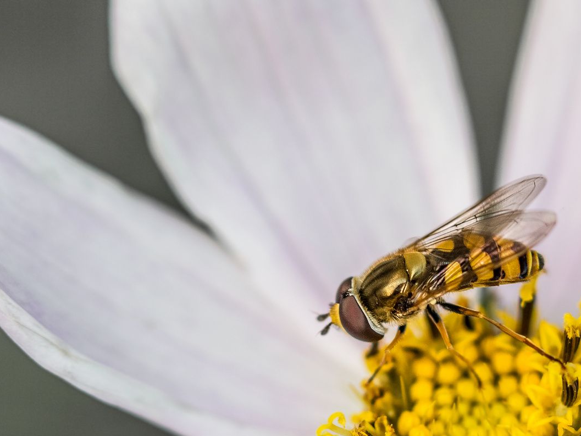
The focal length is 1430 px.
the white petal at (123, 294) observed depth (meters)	0.060
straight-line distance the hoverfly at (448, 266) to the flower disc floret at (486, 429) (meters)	0.007
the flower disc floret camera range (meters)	0.056
